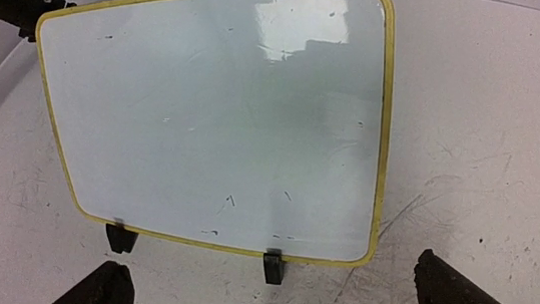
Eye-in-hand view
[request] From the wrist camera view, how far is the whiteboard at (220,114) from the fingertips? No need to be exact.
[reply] The whiteboard at (220,114) is 16 cm away.
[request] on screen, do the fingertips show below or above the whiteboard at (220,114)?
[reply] The fingertips appear below the whiteboard at (220,114) in the shot.
